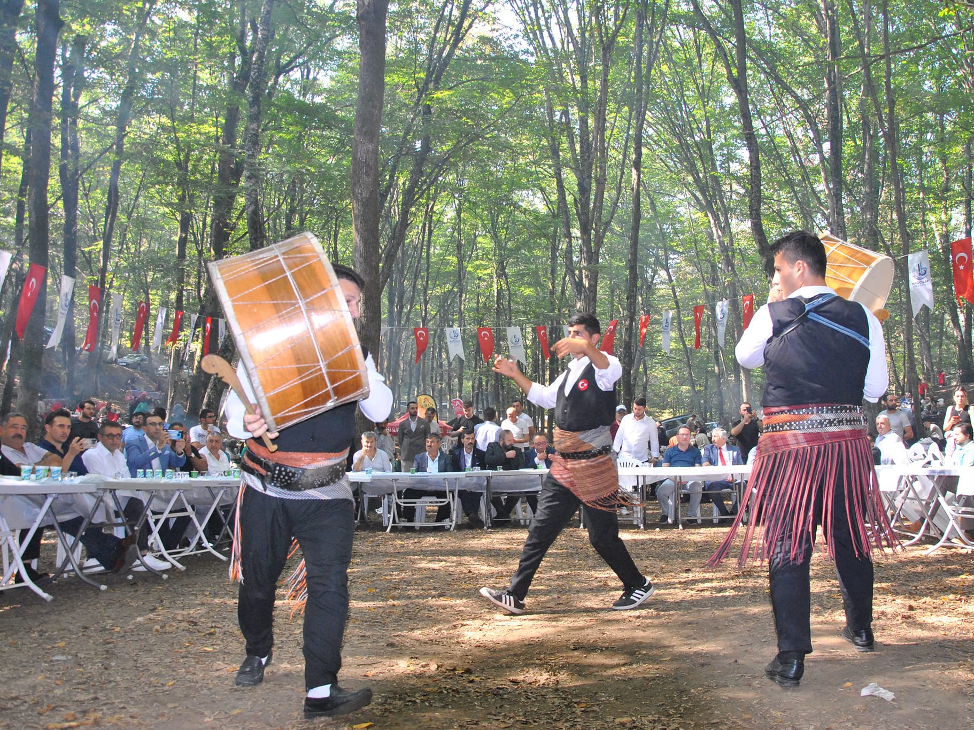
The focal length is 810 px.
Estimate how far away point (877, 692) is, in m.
3.428
